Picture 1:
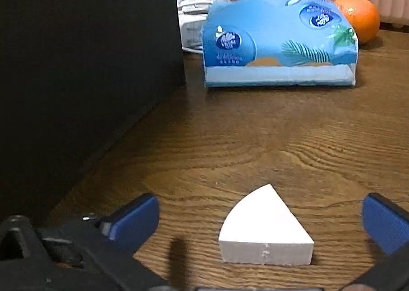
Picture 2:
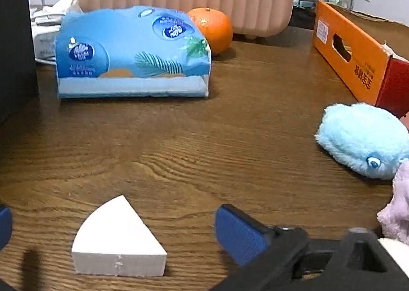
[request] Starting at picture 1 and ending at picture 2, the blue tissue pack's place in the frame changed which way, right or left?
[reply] left
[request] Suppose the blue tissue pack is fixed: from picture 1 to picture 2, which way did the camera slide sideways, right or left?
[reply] right
